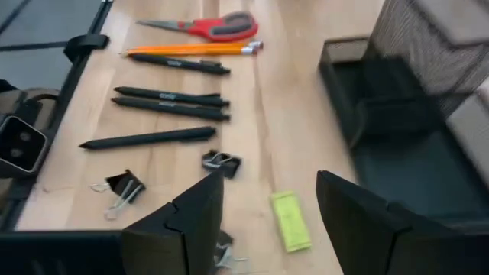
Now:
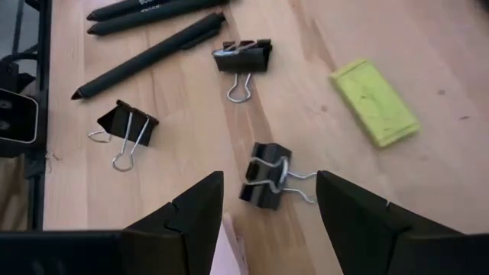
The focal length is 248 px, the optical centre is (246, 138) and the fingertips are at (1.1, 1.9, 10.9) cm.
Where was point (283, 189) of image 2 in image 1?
[223, 265]
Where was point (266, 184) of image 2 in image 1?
[212, 258]
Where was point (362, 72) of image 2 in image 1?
[288, 201]
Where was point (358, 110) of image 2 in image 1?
[280, 223]
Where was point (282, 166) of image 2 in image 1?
[226, 249]
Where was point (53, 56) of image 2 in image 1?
[72, 105]
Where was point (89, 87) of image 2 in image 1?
[96, 143]
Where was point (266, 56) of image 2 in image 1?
[235, 168]
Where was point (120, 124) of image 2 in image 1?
[121, 186]
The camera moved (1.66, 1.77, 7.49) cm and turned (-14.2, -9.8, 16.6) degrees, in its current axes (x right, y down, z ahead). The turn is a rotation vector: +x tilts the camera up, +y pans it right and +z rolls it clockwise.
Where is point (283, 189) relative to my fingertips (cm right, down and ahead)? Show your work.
Match in image 1: (223, 265)
Lens distortion: small
Without the rotation = (223, 265) rotated by (14.2, 9.8, -16.6) degrees = (291, 192)
Disparity in x = 291 - 283 = 8 px, too small to triangulate
Depth ~ 13.0 cm
Right of the camera = (x - centre x) * depth / focal length = (283 - 246) * 13.0 / 248 = 1.9 cm
Down from the camera = (y - centre y) * depth / focal length = (189 - 138) * 13.0 / 248 = 2.7 cm
From the fingertips = (right, down, depth) - fingertips = (1.9, 2.7, 13.0) - (1.1, 1.9, 10.9) = (0.8, 0.8, 2.1) cm
If I closed now, would that point be between the fingertips? no
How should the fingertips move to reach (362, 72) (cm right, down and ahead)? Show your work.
Match in image 1: (288, 201)
Lens distortion: small
Without the rotation = (288, 201) rotated by (14.2, 9.8, -16.6) degrees = (339, 119)
Disparity in y = 119 - 72 = 47 px
Pixels from centre = 119 - 138 = -19 px
Depth = (focal length * move down - pixels from centre * move ahead) / disparity = (248 * 1.77 - (-19) * 7.49) / 47 = (438.96 - (-142.31)) / 47 = 581.27 / 47 = 12.4 cm
Right of the camera = (x - centre x) * depth / focal length = (362 - 246) * 12.4 / 248 = 5.8 cm
Down from the camera = (y - centre y) * depth / focal length = (72 - 138) * 12.4 / 248 = -3.3 cm
From the fingertips = (right, down, depth) - fingertips = (5.8, -3.3, 12.4) - (1.1, 1.9, 10.9) = (4.7, -5.2, 1.5) cm
If I closed now, would that point be between the fingertips? no
